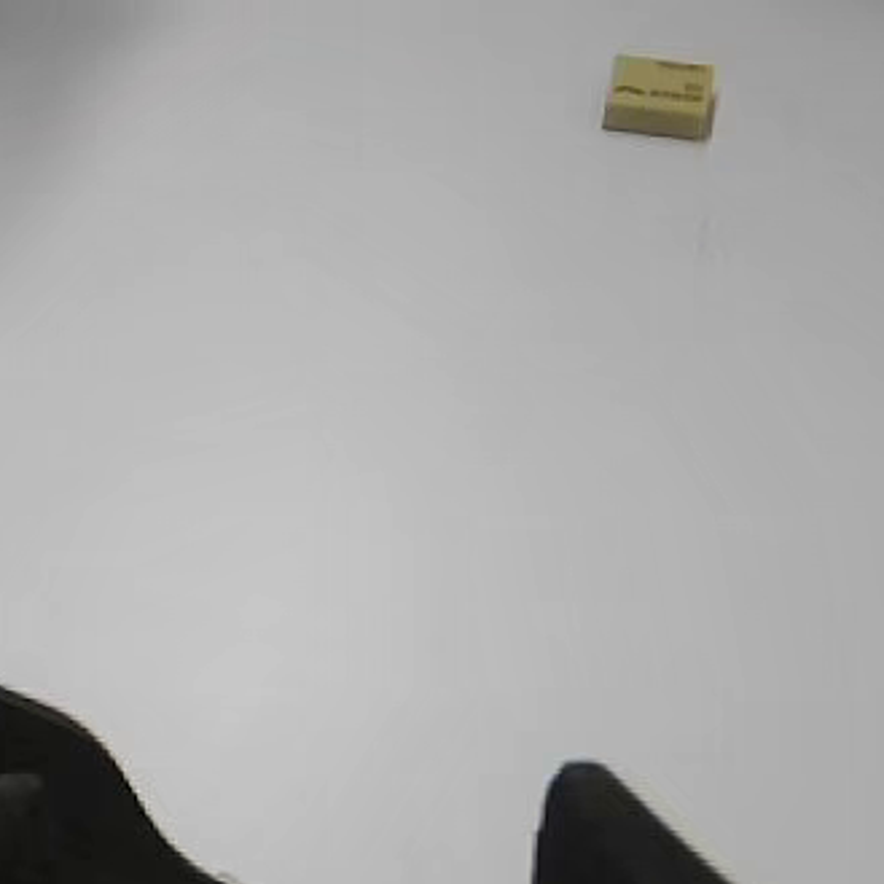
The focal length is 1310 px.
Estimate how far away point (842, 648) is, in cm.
34.2
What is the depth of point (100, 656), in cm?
35.8
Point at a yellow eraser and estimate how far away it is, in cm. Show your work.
Position in the image: (656, 95)
Edge pixels: (609, 91), (713, 104)
Apparent size = √((713 - 609)² + (104 - 91)²) = 105 px
Real size ≈ 3.2 cm
Depth = focal length · real size / apparent size = 1310 · 3.2 / 105 = 39.9 cm
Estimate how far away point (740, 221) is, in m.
0.40
